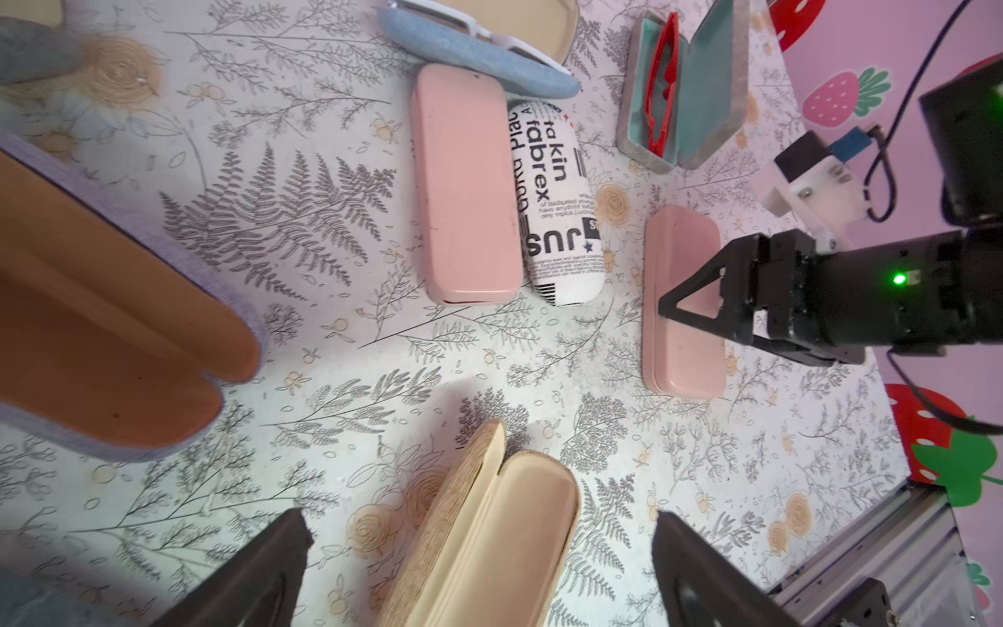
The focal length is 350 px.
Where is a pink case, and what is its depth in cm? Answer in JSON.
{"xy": [468, 212], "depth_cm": 24.5}
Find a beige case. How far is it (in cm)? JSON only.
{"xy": [478, 576], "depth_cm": 23.7}
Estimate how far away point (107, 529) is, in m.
0.179
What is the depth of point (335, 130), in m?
0.252
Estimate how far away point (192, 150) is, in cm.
21.8
